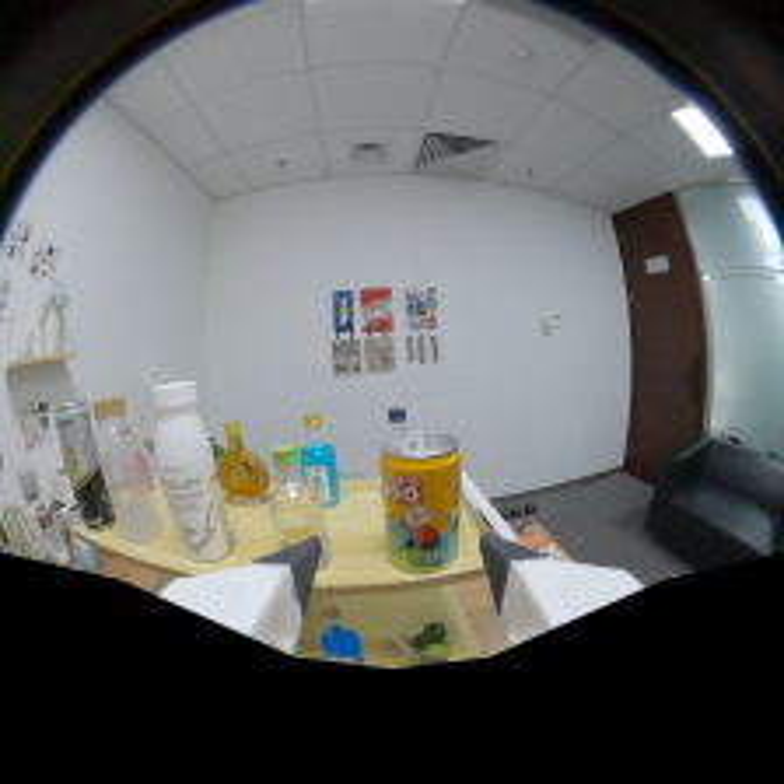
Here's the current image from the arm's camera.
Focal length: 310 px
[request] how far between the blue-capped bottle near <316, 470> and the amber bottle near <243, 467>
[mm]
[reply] roughly 87 mm
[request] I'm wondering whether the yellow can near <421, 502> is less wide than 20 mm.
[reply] no
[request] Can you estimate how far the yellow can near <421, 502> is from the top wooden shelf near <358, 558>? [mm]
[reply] roughly 84 mm
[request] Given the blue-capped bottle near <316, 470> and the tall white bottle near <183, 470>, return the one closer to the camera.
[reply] the tall white bottle
